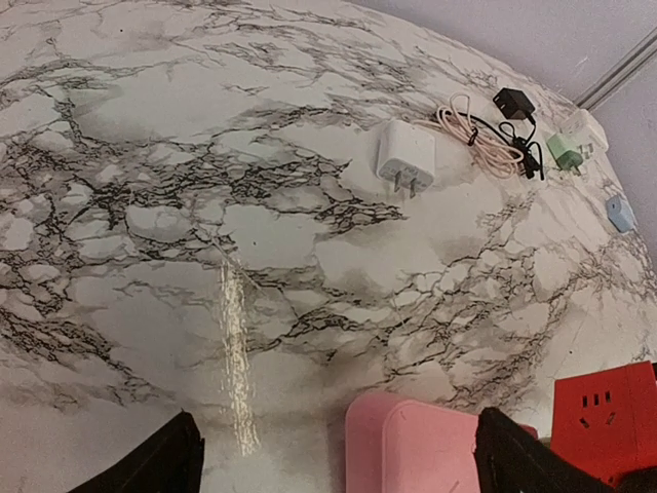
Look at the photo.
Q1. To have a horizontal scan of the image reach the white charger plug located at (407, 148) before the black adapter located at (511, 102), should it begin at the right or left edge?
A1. Left.

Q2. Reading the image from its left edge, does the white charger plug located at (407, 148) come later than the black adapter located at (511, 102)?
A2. No.

